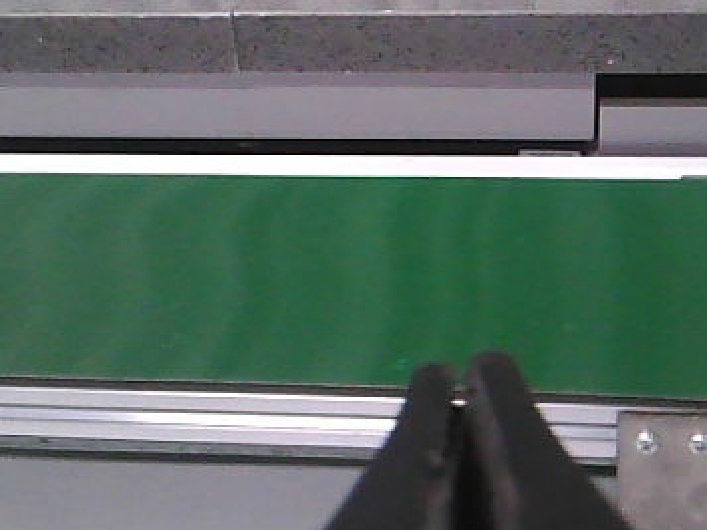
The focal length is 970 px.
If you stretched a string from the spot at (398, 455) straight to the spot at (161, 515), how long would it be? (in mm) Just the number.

306

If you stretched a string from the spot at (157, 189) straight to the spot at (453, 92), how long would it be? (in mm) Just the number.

230

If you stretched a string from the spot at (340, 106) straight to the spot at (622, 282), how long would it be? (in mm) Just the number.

322

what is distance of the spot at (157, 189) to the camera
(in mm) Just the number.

448

